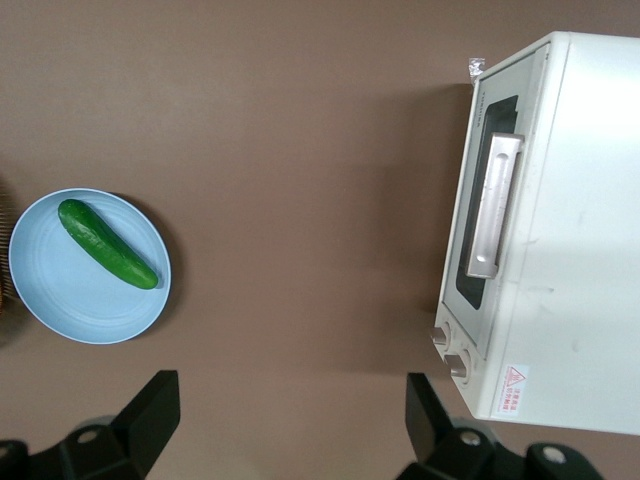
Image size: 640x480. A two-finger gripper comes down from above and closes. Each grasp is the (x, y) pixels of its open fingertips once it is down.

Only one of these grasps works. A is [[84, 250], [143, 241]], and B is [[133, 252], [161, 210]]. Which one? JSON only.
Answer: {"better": "A", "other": "finger_hits_object"}

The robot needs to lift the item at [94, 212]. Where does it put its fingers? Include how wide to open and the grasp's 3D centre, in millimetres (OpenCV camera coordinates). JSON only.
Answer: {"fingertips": [[100, 267], [127, 225]], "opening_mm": 76, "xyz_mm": [-299, 9, 544]}

